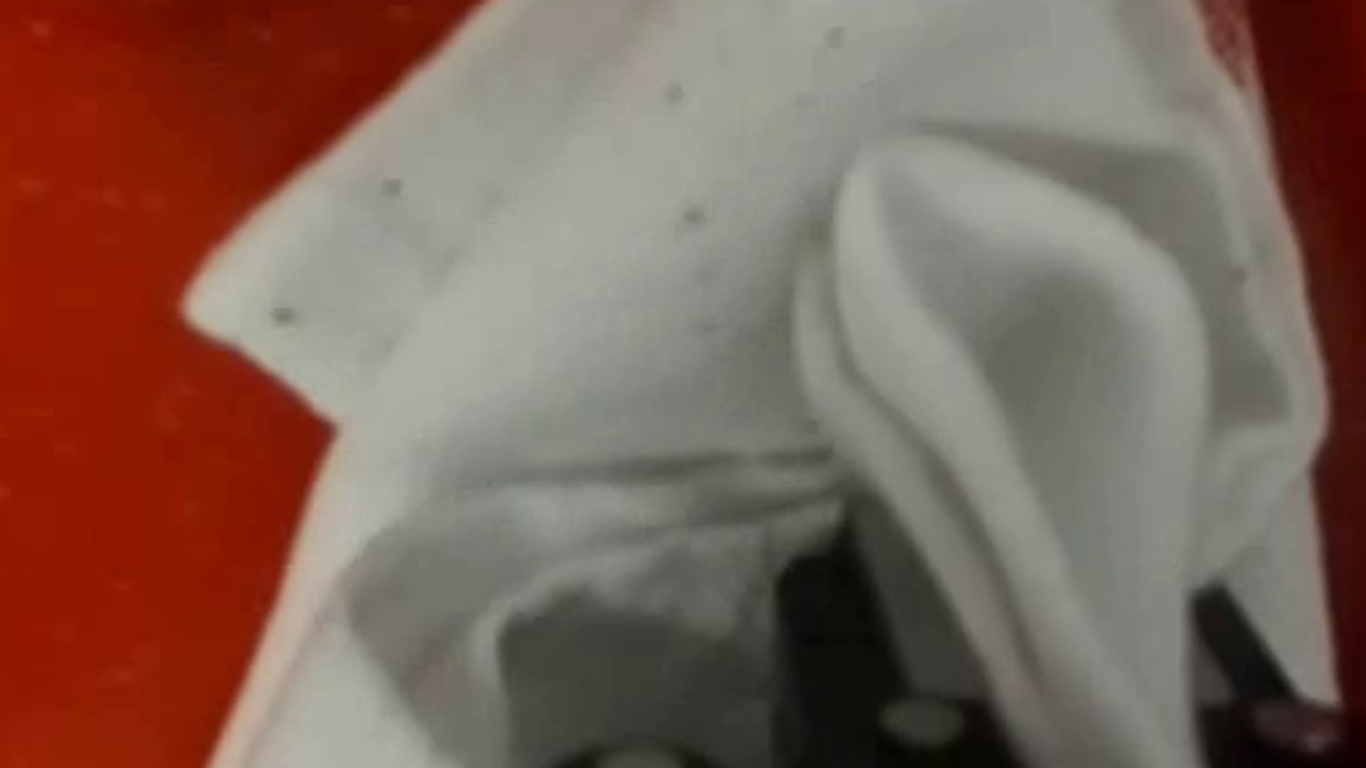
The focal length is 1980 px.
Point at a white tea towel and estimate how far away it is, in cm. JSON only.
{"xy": [791, 231], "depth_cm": 15.3}
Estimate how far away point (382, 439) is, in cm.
16.4
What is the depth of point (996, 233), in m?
0.15
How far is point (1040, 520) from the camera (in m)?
0.14
